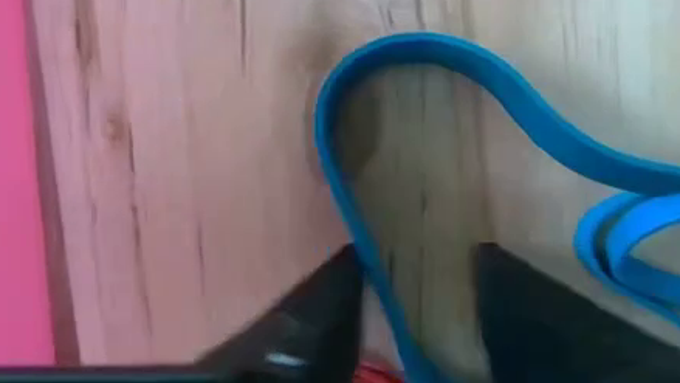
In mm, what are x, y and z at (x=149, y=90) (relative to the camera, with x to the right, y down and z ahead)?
(-41, -22, 113)

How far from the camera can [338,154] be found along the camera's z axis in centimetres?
10.8

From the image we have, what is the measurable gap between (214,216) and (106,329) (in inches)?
1.45

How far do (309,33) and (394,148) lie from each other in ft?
0.101

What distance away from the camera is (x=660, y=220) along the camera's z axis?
3.72 inches

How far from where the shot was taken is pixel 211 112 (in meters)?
0.112

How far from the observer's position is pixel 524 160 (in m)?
0.103

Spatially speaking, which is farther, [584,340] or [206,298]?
[206,298]

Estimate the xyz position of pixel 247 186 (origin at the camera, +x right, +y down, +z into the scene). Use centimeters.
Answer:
(-2.0, -0.1, 11.2)

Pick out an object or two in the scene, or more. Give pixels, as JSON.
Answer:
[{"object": "blue band", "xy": [505, 101]}, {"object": "single strand", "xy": [389, 306]}]

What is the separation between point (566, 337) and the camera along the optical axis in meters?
0.064

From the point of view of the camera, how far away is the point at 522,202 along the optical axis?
0.104 meters

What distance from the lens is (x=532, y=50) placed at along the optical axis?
0.103 m

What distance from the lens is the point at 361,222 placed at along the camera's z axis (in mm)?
106

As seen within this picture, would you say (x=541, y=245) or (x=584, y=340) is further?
(x=541, y=245)

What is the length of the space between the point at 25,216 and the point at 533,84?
115 millimetres

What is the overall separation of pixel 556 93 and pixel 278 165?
0.061m

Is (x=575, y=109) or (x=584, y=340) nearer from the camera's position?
(x=584, y=340)
